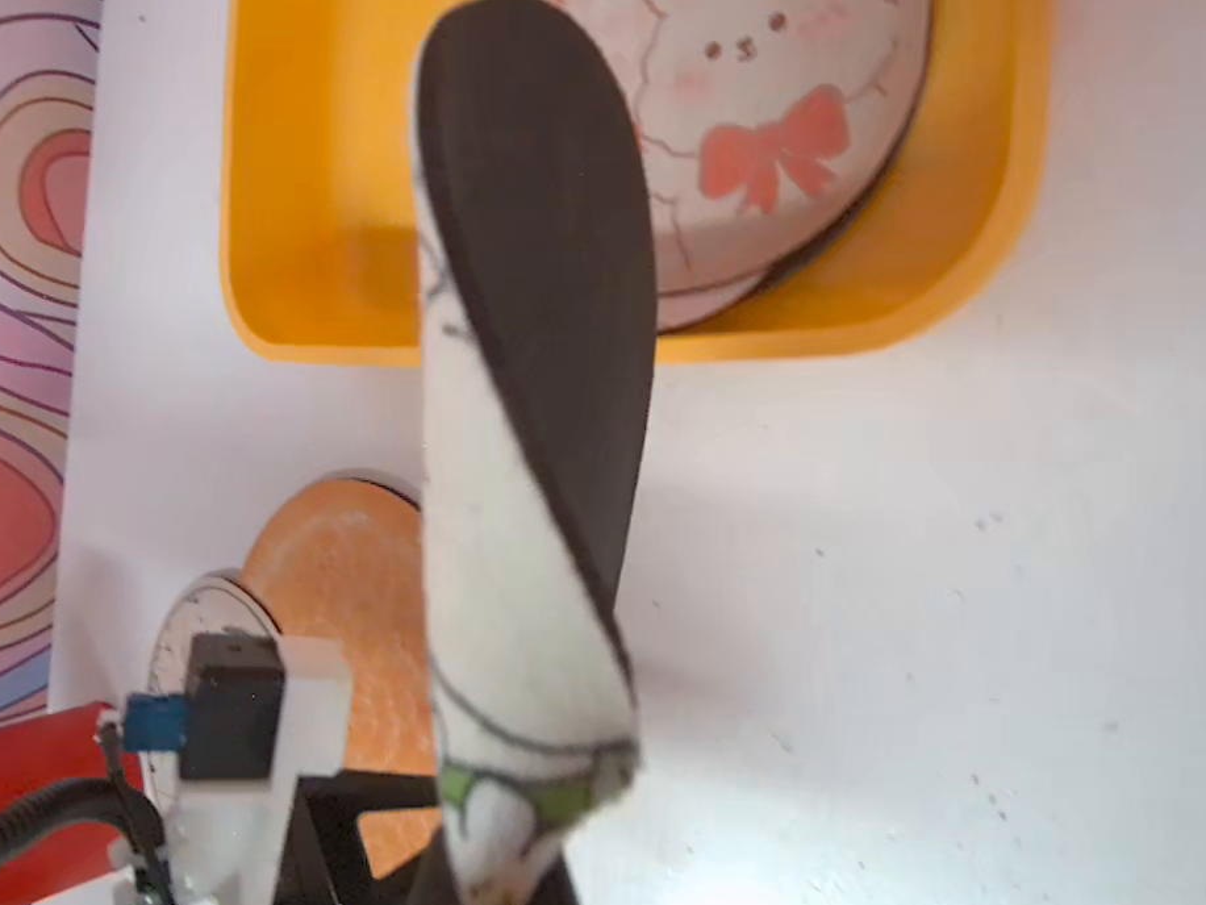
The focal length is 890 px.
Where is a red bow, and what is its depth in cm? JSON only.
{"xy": [745, 155], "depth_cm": 32.0}
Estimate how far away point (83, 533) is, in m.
0.651
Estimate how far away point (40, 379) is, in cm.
72.2
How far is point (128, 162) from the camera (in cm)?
64.3
